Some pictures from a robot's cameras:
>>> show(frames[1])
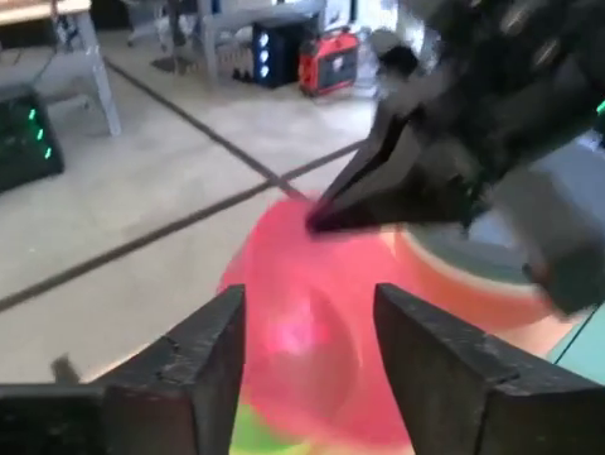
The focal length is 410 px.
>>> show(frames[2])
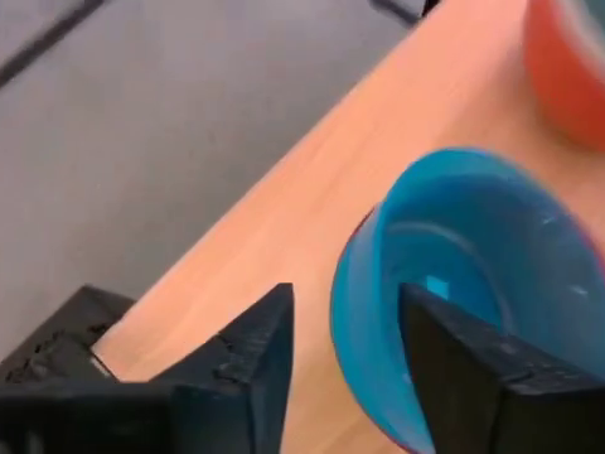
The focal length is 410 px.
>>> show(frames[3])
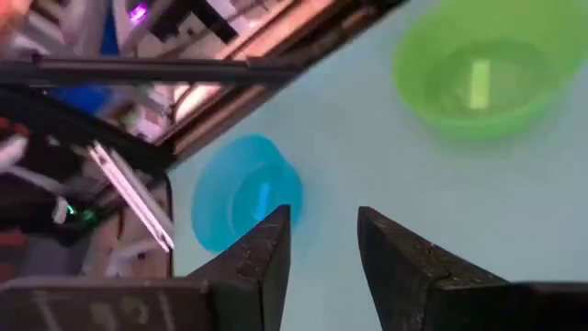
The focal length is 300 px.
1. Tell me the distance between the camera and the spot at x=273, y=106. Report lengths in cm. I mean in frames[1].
311 cm
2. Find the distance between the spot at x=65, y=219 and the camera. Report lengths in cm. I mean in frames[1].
202 cm
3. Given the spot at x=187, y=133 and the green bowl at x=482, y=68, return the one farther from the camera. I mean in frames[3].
The spot at x=187, y=133
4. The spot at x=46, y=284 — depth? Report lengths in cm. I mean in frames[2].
120 cm
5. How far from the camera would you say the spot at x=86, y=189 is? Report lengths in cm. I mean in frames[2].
129 cm
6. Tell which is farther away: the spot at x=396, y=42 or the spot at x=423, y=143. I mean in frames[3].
The spot at x=396, y=42
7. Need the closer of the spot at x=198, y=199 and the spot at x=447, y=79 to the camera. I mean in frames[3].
The spot at x=447, y=79
